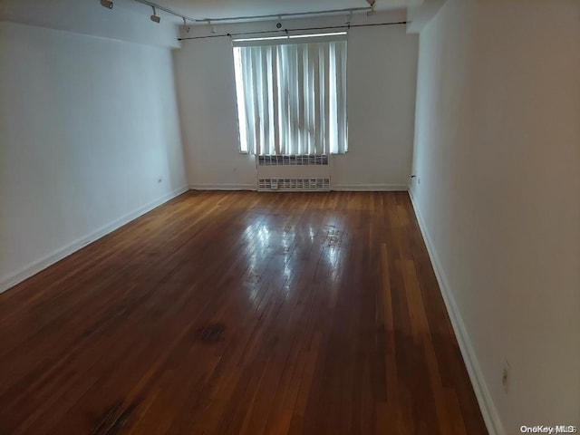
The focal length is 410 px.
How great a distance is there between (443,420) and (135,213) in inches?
173

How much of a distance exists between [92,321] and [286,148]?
3.95 meters

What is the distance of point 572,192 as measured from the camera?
1119 mm

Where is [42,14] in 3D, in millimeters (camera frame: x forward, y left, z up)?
(3500, 2118, 1731)

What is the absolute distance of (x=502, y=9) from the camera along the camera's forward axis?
5.89 ft

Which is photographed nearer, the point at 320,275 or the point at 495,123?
the point at 495,123

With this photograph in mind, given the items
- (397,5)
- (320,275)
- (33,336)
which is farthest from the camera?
(397,5)

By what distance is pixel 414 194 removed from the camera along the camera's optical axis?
17.5ft

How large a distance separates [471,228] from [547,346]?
3.58 ft

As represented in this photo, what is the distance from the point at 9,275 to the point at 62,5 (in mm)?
2436

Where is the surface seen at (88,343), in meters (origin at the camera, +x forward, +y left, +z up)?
(2.59, 1.28, -0.79)

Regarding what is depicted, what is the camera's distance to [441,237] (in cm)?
325

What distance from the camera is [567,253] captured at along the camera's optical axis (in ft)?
3.73

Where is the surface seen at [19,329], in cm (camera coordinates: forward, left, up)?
(277, 183, -76)

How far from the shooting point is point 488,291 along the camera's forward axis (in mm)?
1920

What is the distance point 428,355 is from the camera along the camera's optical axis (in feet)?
7.64

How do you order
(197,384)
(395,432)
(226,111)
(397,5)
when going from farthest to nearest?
(226,111) → (397,5) → (197,384) → (395,432)

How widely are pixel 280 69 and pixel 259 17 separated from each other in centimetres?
72

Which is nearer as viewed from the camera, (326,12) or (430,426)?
(430,426)

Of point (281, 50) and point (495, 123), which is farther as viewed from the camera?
point (281, 50)

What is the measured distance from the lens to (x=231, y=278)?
3420 mm

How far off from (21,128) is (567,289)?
3.98 meters

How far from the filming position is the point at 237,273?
3.53 metres
